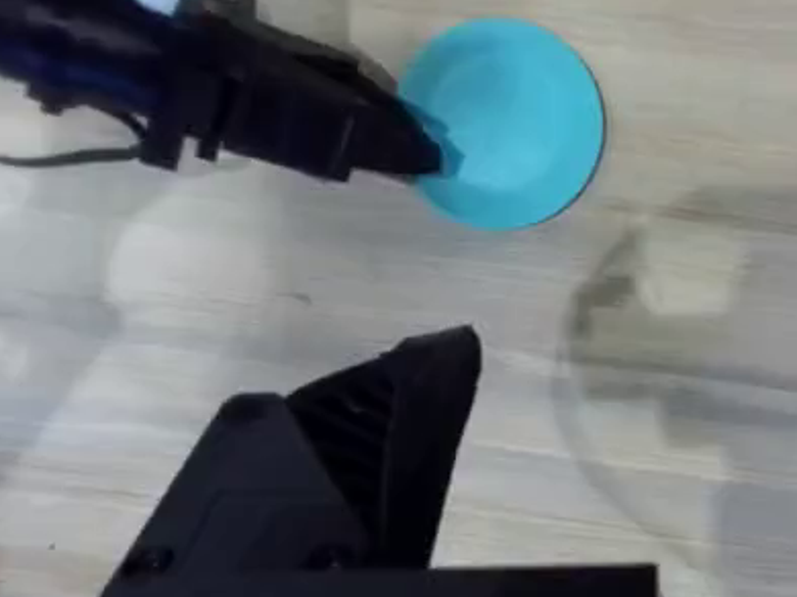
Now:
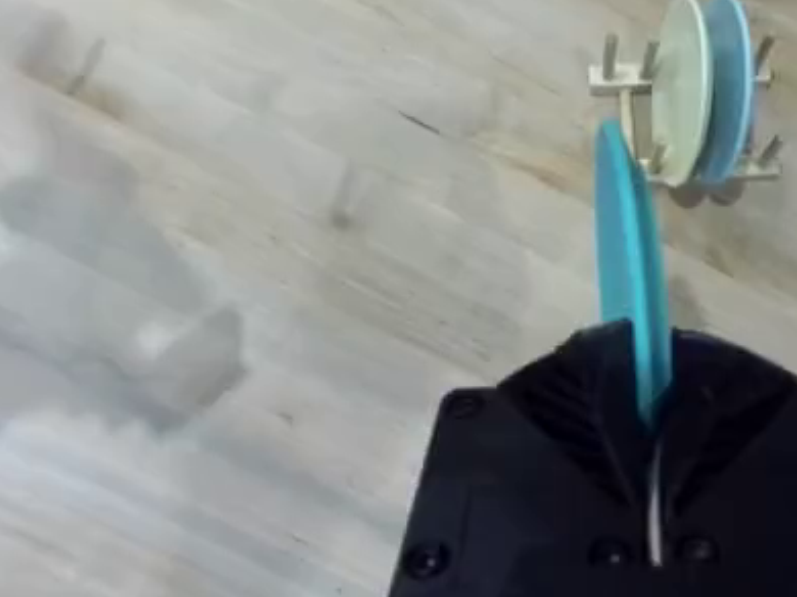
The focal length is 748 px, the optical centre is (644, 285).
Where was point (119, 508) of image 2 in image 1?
[173, 441]
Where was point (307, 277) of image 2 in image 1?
hidden
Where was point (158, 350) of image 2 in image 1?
[137, 273]
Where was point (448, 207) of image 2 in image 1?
[377, 7]
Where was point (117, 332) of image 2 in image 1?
[87, 268]
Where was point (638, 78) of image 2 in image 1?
out of view
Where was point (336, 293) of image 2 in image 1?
hidden
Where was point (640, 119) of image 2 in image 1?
out of view
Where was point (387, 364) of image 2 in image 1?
[380, 209]
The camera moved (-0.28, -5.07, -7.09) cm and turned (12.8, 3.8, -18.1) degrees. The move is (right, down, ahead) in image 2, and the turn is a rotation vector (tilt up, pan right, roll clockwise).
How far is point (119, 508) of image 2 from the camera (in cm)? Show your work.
Same point in image 1: (173, 441)
Lens distortion: small
Corrected for the turn = (173, 441) rotated by (-12.8, -3.8, 18.1) degrees = (18, 452)
Shift in x = 18 − 119 = -101 px
Pixels from centre = 18 − 644 = -626 px
Depth = (focal length × move right − pixels from centre × move ahead) ÷ shift = (748 × (-0.28) − (-626) × (-7.09)) ÷ (-101) = (-209.44 − 4438.34) ÷ (-101) = -4647.78 ÷ (-101) = 46.0 cm
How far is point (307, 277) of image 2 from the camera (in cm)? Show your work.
Same point in image 1: hidden, so can't triangulate
Estimated depth ≈ 48.9 cm
